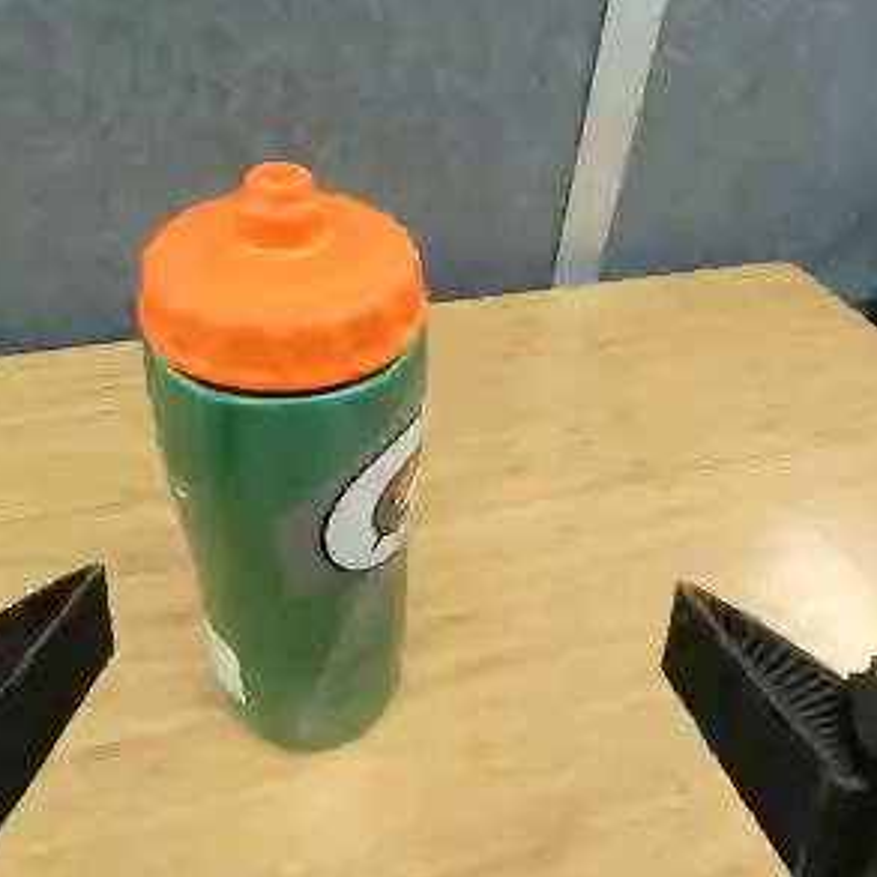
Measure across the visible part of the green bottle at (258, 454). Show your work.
True span: about 6.4 cm
Edge pixels: (163, 454), (417, 454)
Apparent span = 417 - 163 = 254 px
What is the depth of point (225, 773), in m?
0.268
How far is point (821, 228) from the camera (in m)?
0.595
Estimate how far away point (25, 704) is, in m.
0.140
